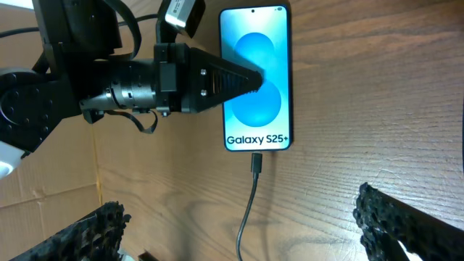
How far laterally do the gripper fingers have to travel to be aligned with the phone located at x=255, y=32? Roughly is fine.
3cm right or so.
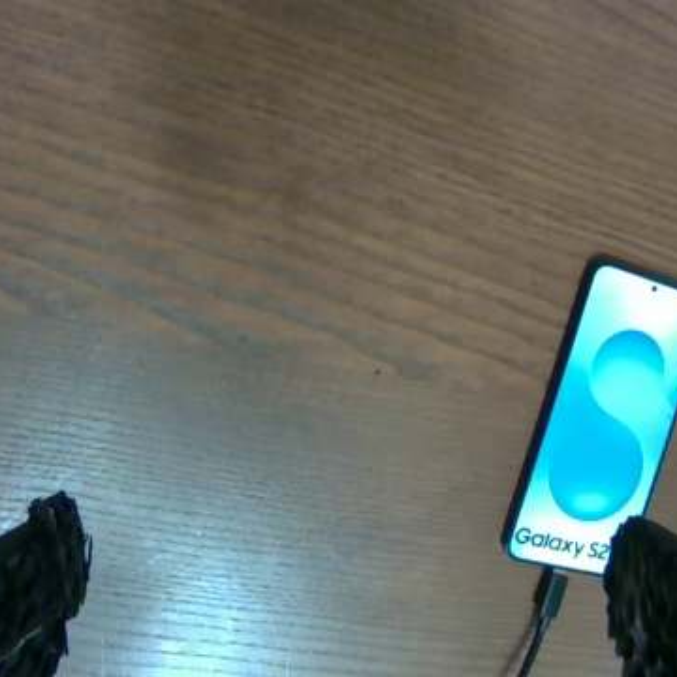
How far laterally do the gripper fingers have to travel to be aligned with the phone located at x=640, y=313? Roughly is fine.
15cm right or so.
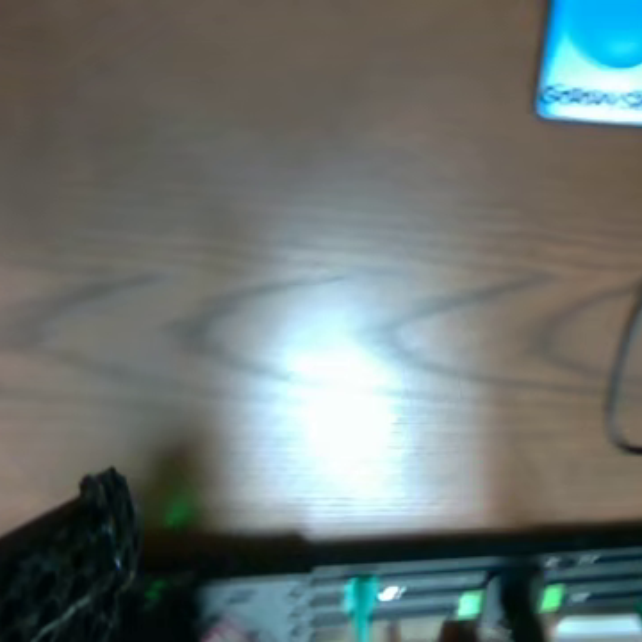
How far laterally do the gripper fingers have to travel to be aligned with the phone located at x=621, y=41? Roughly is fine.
11cm right or so.
